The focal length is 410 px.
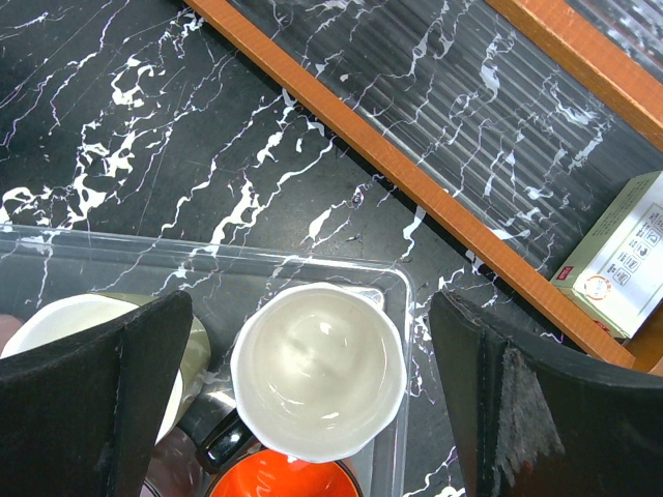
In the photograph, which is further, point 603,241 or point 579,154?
point 579,154

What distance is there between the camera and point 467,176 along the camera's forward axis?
0.326 metres

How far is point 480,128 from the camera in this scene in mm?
331

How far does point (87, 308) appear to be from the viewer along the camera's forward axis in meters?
0.189

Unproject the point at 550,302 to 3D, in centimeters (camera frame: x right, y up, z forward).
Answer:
(15.9, -3.7, 29.4)

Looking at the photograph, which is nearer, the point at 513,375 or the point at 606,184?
the point at 513,375

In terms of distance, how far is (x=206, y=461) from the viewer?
0.200 m

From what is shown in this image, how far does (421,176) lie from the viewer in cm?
29.8

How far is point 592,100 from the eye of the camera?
339mm

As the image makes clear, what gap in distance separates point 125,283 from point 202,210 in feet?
0.254

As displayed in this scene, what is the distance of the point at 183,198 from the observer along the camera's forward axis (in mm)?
310

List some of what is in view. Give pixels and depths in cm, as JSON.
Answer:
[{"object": "black cup", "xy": [223, 443], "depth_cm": 20.5}]

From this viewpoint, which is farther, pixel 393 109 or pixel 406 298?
pixel 393 109

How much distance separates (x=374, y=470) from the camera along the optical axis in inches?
11.67

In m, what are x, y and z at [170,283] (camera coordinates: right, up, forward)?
(-0.120, -0.023, 0.302)

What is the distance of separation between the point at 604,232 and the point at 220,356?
297mm

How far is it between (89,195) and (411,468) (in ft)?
1.039

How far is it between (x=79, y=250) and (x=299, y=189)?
170 mm
